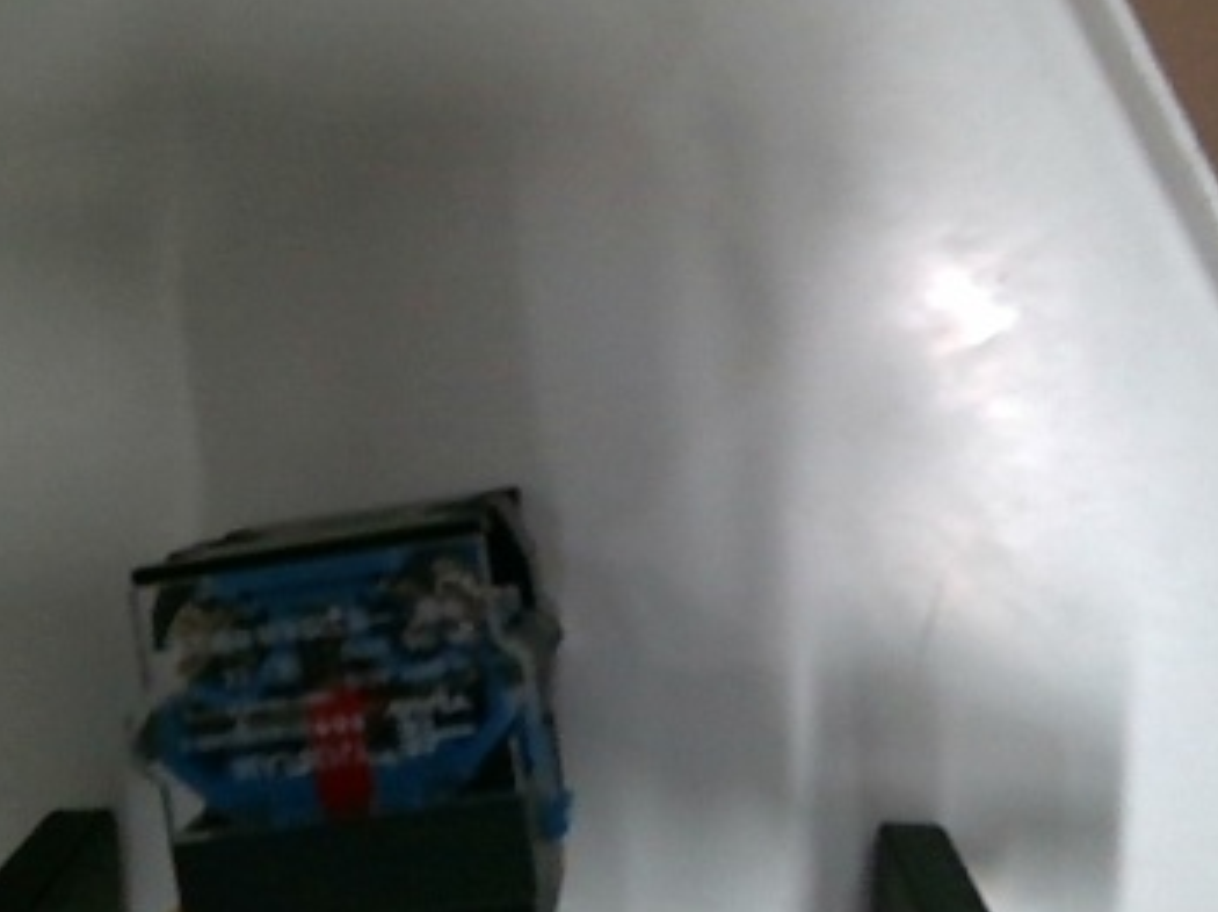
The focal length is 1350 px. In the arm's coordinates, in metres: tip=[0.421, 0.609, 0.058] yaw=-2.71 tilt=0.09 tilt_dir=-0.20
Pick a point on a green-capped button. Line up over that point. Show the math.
Green-capped button: pixel (349, 798)
Going straight down, the gripper lands at: (511, 857)
Offset right in the image ≈ -0.007 m
Offset up in the image ≈ 0.024 m
Image right, in the arm's axes = (cos(yaw), sin(yaw)) = (cos(-2.71), sin(-2.71)) = (-0.908, -0.418)
Image up, in the arm's axes = (-sin(yaw), cos(yaw)) = (0.418, -0.908)
Move = offset right * image right + offset up * image up = -0.007 * (-0.908, -0.418) + 0.024 * (0.418, -0.908) = (0.016, -0.019) m
New position = tip + move = (0.421, 0.609) + (0.016, -0.019) = (0.437, 0.590) m
Distance to move = sqrt(0.016^2 + (-0.019)^2) = 0.025 m
Lined up already (within 0.02 m)? 0.025 >= 0.02, so no
